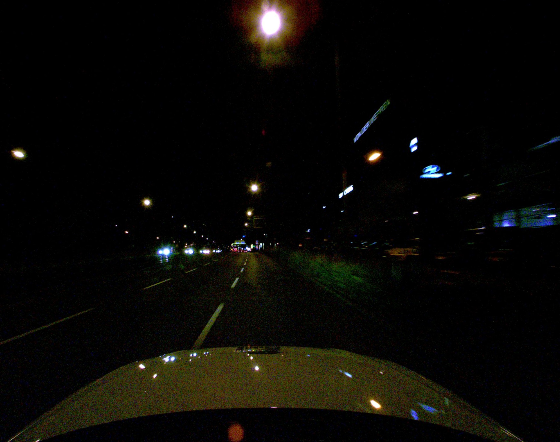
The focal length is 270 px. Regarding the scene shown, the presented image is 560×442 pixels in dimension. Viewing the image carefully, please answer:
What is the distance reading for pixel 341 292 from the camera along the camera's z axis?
783 centimetres

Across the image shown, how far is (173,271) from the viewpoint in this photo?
52.3ft

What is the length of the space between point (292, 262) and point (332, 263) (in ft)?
29.1

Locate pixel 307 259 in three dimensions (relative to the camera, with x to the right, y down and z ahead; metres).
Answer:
(1.77, 2.54, 17.97)

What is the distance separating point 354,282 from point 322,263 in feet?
15.6

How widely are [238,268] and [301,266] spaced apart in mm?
4284

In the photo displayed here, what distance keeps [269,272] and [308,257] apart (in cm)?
386

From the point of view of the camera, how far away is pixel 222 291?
8.71 metres

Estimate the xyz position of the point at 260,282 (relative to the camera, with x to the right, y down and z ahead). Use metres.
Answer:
(-0.81, 2.47, 10.83)

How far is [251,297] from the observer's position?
765 cm

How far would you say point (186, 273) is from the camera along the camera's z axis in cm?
1465

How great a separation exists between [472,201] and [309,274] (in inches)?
771

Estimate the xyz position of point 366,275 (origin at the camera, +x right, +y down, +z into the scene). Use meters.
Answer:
(2.50, 1.60, 8.15)

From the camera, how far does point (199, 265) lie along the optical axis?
20514mm

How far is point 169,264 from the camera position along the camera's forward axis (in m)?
21.0

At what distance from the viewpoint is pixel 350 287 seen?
787cm

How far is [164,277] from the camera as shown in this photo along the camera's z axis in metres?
12.6
